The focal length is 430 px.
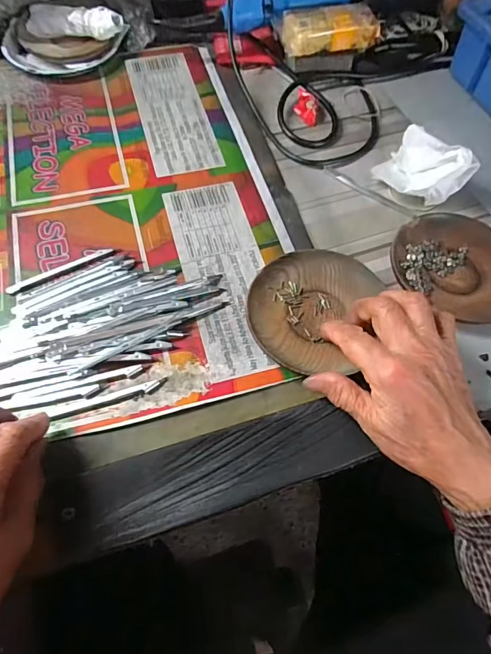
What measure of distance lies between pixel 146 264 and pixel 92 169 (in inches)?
5.27

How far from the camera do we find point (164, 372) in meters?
0.329

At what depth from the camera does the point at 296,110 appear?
0.483 meters

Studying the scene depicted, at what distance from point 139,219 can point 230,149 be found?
131mm

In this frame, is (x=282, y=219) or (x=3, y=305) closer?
(x=3, y=305)

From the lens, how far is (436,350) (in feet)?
0.923

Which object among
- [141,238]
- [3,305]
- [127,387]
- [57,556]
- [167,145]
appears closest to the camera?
[57,556]

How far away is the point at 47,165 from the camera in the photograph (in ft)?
1.429

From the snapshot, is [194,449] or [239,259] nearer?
[194,449]

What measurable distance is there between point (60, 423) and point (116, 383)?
0.150 feet

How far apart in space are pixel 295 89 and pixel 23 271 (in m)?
0.358

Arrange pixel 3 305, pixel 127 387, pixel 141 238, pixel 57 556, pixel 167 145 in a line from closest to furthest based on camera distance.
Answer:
pixel 57 556 → pixel 127 387 → pixel 3 305 → pixel 141 238 → pixel 167 145

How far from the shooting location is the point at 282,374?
0.332 meters

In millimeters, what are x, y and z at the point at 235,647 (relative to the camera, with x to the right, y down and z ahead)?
(-18, 562, 756)

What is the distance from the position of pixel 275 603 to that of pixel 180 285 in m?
0.718

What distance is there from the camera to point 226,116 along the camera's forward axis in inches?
19.06

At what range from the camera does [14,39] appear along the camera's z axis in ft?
1.682

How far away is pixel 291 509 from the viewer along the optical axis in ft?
2.949

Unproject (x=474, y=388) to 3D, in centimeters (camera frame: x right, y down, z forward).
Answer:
(17.7, 4.8, 33.5)

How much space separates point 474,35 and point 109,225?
1.490ft

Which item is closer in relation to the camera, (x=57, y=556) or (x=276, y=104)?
(x=57, y=556)

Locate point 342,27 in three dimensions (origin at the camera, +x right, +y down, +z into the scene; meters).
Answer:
(0.107, -0.332, 0.482)

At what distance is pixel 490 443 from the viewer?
0.879 feet
